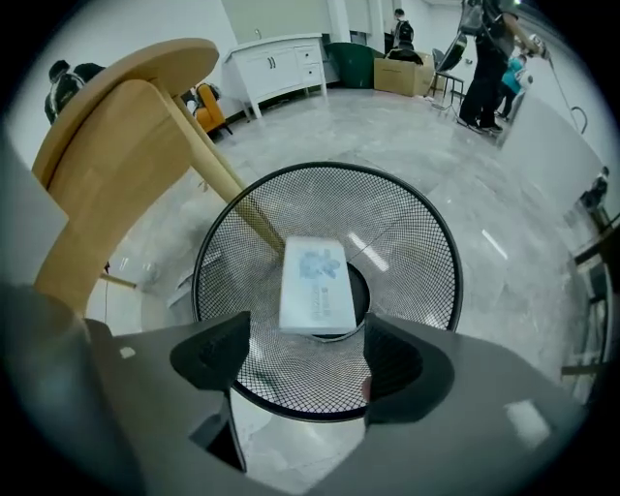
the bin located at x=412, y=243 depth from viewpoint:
35cm
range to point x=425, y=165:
48cm
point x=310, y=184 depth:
53cm
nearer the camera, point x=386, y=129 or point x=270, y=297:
point x=270, y=297
